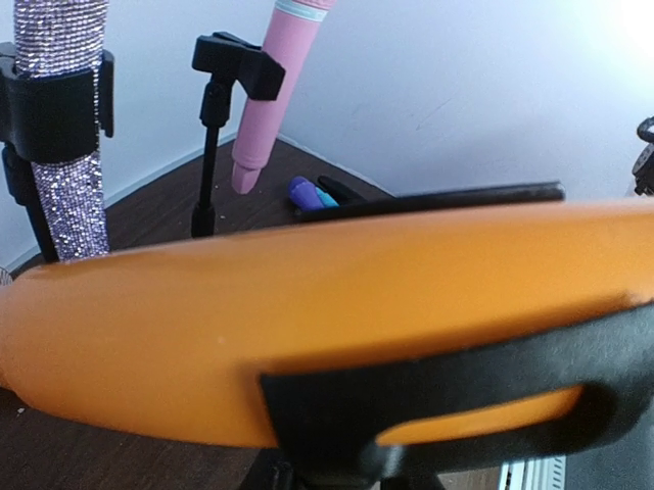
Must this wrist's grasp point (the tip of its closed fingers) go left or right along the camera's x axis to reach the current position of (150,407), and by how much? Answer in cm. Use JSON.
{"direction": "left", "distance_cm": 3.8}

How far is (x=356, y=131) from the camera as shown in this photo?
785 millimetres

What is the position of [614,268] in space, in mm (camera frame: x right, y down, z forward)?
(44, 2, 42)

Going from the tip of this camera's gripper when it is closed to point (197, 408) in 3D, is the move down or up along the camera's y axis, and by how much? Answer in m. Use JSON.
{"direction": "up", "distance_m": 0.025}

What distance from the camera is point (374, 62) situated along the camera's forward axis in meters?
0.673

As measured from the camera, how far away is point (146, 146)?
1.752 ft

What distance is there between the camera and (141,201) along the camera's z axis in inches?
20.04

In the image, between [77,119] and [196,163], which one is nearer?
[77,119]

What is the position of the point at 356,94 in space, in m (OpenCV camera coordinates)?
(0.046, -0.371, 0.733)

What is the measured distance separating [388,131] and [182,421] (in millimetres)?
780

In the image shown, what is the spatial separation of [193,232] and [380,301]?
1.080 feet

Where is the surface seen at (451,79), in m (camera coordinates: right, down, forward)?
(0.241, -0.369, 0.629)

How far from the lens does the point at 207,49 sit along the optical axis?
0.207m

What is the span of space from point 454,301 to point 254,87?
0.227 m

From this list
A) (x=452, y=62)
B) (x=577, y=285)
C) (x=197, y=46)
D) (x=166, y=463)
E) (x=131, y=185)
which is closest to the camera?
(x=577, y=285)

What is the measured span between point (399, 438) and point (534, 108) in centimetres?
74.6

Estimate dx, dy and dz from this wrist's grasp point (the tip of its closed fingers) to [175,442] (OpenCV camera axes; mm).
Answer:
(-169, 143, 204)

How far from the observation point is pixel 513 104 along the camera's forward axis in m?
0.602

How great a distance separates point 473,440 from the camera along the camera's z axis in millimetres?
50

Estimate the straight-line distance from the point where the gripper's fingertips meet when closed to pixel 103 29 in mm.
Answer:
175

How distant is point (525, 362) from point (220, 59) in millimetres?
259

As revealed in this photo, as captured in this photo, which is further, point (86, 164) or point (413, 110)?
point (413, 110)

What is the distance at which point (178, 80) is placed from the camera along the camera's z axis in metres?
0.513

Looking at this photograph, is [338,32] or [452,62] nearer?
[452,62]

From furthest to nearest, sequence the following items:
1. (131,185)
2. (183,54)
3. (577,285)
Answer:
(131,185), (183,54), (577,285)

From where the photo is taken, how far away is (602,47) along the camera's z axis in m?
0.448

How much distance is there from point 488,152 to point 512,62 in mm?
206
